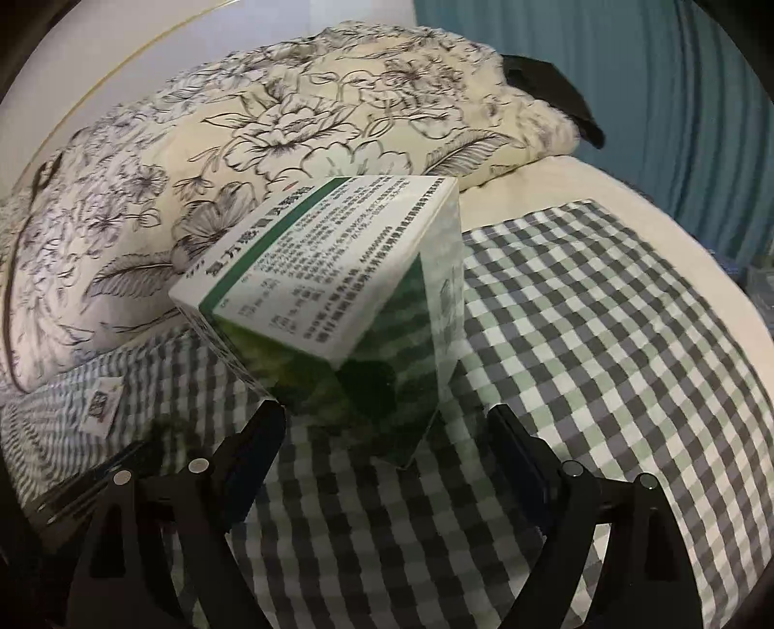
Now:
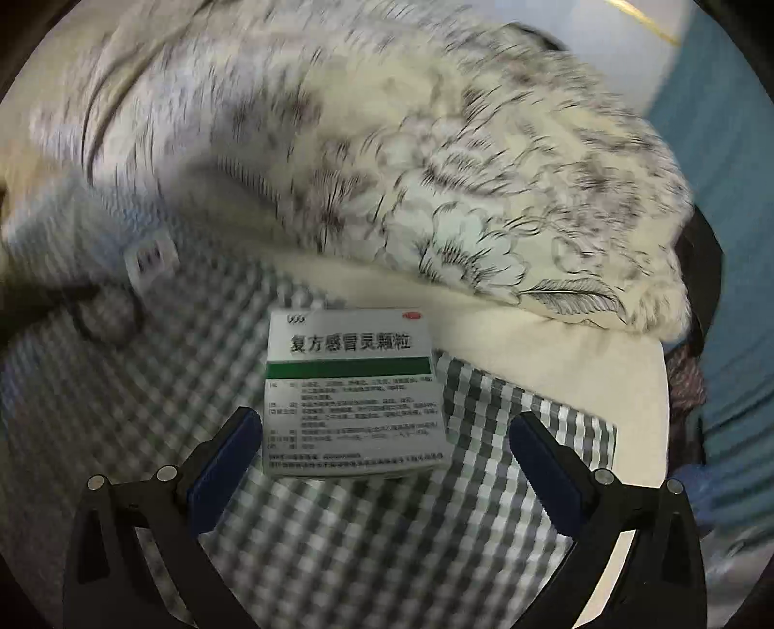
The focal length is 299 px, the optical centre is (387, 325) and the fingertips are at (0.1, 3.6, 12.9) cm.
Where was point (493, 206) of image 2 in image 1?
[342, 134]
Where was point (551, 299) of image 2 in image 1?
[449, 166]
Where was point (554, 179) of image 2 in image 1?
[375, 90]
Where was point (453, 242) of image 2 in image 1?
[332, 174]
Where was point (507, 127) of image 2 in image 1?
[313, 84]
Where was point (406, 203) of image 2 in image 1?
[274, 176]
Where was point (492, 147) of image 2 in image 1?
[312, 102]
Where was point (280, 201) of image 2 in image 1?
[172, 257]
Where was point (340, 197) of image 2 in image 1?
[218, 213]
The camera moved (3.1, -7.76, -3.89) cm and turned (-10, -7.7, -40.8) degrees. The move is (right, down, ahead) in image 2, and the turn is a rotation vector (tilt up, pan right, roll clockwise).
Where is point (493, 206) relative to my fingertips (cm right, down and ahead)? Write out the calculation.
In image 1: (342, 134)
Lens distortion: too large to triangulate
Depth by eye: about 22.3 cm
Right of the camera: about 8.8 cm
Down from the camera: about -9.8 cm
From the fingertips = (right, down, depth) - fingertips = (8.8, -9.8, 22.3) - (0.1, 3.6, 12.9) = (8.7, -13.4, 9.4) cm
Is that point where the fingertips would close? no
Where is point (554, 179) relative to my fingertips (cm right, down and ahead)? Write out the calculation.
In image 1: (375, 90)
Lens distortion: too large to triangulate
Depth by eye: about 22.0 cm
Right of the camera: about 15.4 cm
Down from the camera: about -13.4 cm
From the fingertips = (right, down, depth) - fingertips = (15.4, -13.4, 22.0) - (0.1, 3.6, 12.9) = (15.3, -17.0, 9.1) cm
Is that point where the fingertips would close? no
